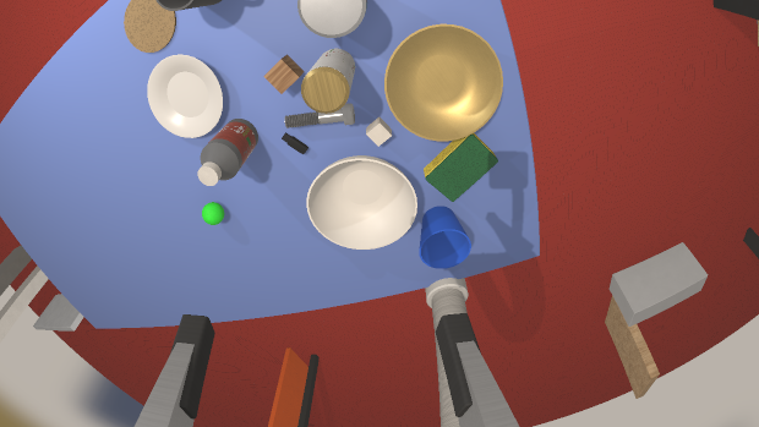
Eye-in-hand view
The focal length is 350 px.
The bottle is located 37.5 cm from the end effector's fingertips.
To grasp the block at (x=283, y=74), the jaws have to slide left.
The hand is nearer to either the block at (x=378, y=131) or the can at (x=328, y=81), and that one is the can.
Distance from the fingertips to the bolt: 40.2 cm.
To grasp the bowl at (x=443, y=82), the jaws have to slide right.
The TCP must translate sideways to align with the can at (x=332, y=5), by 0.9 cm right.
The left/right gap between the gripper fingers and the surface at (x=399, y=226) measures 11.9 cm right.
